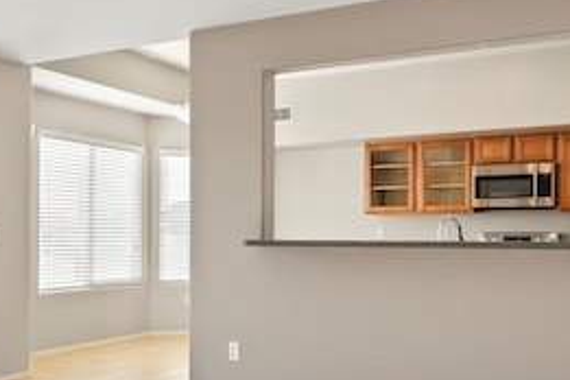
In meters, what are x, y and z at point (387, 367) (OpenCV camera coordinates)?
(0.61, 1.07, 4.33)

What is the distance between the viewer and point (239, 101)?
490cm

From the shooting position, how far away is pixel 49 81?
674 centimetres

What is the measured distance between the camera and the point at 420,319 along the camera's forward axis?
4.27 m

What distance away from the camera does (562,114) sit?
6.36m

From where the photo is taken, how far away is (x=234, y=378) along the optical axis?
4789 millimetres

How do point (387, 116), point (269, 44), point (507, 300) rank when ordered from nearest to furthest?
1. point (507, 300)
2. point (269, 44)
3. point (387, 116)

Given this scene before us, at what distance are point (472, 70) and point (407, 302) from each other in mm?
3175

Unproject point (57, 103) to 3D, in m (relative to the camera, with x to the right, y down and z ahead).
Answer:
(-2.32, -0.87, 7.39)

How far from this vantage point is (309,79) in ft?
24.9

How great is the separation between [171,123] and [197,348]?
434 centimetres

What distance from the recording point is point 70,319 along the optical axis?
7.47 m

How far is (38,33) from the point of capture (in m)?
5.12

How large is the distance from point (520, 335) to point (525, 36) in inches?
64.1

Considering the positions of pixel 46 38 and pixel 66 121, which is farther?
pixel 66 121

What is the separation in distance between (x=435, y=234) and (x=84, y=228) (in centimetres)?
369

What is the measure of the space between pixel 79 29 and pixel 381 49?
6.81 feet

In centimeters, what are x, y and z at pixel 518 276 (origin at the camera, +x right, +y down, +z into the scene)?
(128, 48, 404)

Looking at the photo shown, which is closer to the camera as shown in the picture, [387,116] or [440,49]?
[440,49]

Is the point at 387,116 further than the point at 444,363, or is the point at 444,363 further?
the point at 387,116

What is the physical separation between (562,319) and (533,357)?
0.25 m

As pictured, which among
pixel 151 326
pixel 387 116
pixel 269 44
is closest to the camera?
pixel 269 44

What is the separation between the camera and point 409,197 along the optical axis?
7240 mm
